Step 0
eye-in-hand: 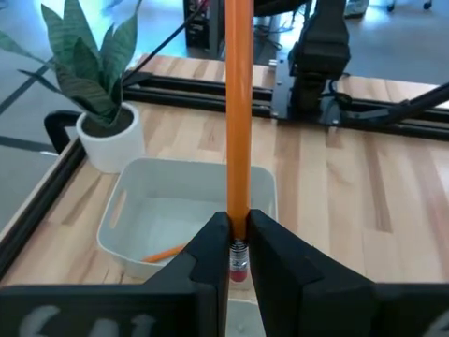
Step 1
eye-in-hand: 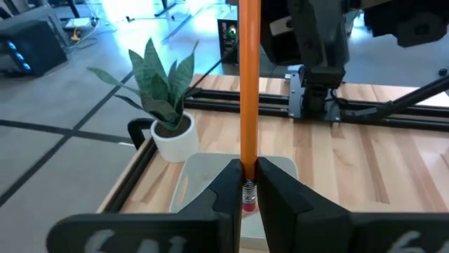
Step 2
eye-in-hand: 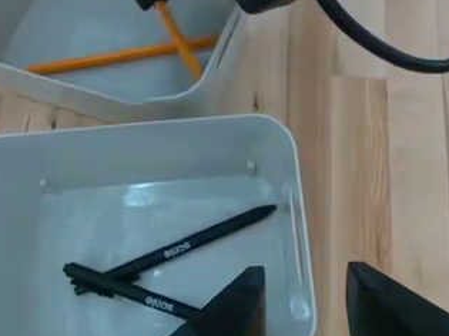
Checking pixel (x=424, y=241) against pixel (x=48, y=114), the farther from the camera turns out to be pixel (x=48, y=114).
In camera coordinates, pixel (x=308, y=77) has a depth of 37 centimetres.
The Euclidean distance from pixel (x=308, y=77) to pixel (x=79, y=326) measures 25 centimetres.
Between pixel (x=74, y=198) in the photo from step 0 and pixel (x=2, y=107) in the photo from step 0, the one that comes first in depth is pixel (x=74, y=198) in the photo from step 0.
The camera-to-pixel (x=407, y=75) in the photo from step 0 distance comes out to 222 centimetres.
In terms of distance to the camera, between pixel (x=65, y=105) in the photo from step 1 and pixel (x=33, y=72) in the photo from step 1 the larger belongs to pixel (x=33, y=72) in the photo from step 1.
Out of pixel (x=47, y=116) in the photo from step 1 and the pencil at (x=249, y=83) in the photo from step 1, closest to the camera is the pencil at (x=249, y=83) in the photo from step 1.
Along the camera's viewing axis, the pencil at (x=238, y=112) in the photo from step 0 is 9 centimetres out.
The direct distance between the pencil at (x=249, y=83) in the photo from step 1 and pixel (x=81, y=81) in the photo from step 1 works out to 295 centimetres.
